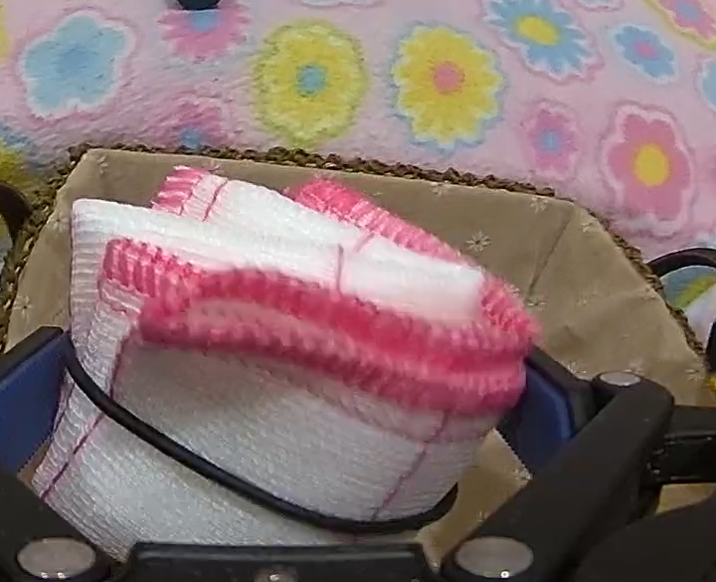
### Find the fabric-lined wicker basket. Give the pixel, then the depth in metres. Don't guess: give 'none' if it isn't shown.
601,245, 0.310 metres

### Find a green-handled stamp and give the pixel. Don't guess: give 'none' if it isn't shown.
none

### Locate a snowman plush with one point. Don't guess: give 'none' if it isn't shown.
none

